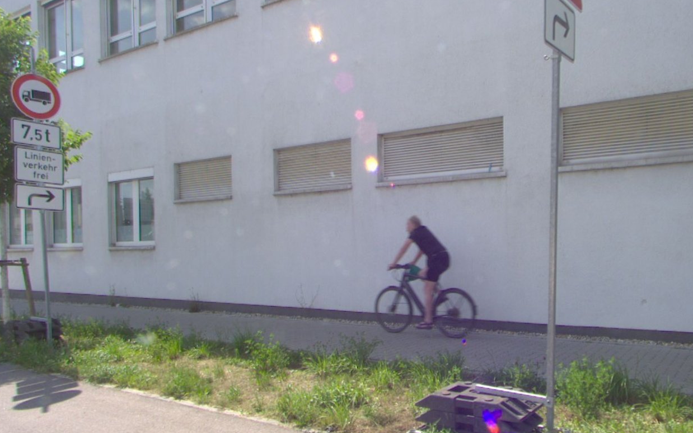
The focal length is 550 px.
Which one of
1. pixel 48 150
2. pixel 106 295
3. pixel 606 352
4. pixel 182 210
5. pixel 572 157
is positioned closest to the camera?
pixel 606 352

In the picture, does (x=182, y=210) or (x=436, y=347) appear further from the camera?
(x=182, y=210)

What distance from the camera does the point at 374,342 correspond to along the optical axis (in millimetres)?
7761

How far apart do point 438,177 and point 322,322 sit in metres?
3.30

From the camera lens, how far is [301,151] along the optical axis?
437 inches

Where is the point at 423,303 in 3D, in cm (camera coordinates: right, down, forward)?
(118, 127, 822)

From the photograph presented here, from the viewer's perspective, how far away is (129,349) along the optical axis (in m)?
7.89

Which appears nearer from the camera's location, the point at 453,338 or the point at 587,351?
the point at 587,351

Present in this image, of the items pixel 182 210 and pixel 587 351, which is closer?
pixel 587 351

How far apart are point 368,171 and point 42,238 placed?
39.2ft

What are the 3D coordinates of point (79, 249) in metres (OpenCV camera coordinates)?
(-7.15, 0.91, 16.05)

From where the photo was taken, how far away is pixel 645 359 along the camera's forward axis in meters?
5.89

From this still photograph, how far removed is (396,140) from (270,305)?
418 centimetres

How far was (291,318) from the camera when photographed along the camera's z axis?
10733 mm

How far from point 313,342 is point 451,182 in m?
3.25

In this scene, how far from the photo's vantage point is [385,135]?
32.1 feet

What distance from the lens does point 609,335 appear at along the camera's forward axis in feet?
23.3

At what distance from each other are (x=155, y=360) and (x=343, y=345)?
2354 millimetres

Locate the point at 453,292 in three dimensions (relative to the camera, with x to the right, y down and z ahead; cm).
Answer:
(157, 107, 793)

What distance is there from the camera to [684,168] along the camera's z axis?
21.7 ft

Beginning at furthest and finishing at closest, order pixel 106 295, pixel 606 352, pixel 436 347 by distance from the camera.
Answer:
pixel 106 295
pixel 436 347
pixel 606 352

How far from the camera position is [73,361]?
23.4ft

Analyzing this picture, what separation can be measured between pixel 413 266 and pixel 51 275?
12835 mm
